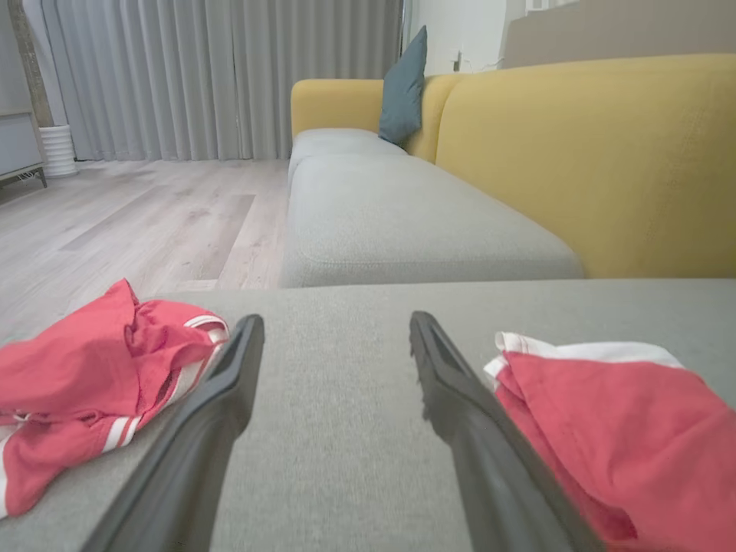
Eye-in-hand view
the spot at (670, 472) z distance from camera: 20.1 centimetres
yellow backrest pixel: (626, 154)
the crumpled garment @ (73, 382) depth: 24.0 centimetres
